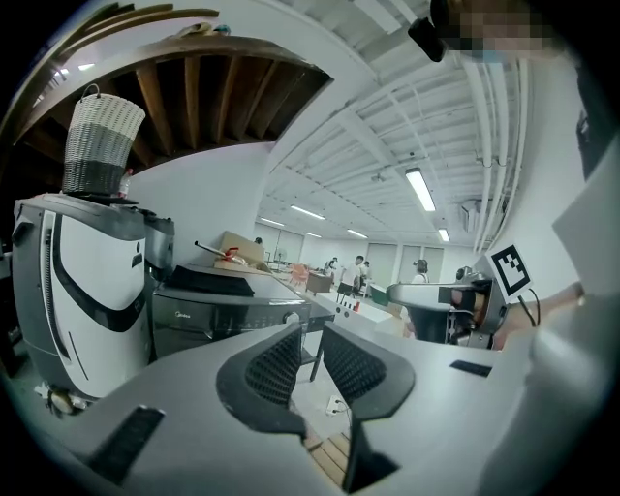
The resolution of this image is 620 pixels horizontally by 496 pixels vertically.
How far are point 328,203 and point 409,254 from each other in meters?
3.72

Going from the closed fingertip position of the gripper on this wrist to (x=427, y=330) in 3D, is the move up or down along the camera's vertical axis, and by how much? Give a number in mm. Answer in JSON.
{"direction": "down", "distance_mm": 47}

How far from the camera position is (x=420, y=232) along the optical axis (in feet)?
13.37

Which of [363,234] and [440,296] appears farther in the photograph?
[363,234]

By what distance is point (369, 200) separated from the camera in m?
3.24

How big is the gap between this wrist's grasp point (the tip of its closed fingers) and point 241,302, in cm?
44.4

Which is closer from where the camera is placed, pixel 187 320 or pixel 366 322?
pixel 187 320

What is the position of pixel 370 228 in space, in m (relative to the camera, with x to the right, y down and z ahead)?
(2.231, -0.808, 5.208)

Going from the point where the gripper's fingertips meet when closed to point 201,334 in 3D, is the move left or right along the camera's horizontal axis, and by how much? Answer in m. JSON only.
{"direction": "left", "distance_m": 0.361}

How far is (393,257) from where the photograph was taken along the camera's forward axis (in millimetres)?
5301

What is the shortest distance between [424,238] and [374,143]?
4.50 m

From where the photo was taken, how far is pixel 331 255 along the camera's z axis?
6.07m

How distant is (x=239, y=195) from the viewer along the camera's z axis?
1.72 m

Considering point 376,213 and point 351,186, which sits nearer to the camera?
point 351,186

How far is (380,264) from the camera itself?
5.62 m

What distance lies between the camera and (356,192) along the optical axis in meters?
3.04

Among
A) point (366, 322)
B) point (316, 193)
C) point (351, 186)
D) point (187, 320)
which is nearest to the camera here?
point (187, 320)

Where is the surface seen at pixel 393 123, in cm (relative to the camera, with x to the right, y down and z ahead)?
(90.2, -137.6, 116.8)

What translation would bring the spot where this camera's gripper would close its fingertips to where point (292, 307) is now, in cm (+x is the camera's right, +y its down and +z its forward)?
(-8.4, 18.1, 45.6)

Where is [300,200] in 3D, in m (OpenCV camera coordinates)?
(-0.291, -1.455, 4.141)

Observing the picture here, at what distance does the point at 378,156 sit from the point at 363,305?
2.60 metres

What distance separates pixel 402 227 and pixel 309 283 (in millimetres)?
3676

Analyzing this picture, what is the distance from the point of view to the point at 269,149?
1.84 m

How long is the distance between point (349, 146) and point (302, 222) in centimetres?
393.8

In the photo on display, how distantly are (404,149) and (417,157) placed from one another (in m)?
0.22

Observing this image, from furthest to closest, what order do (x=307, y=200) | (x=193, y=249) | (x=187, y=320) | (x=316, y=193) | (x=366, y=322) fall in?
(x=307, y=200)
(x=316, y=193)
(x=366, y=322)
(x=193, y=249)
(x=187, y=320)

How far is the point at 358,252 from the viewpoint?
568.9cm
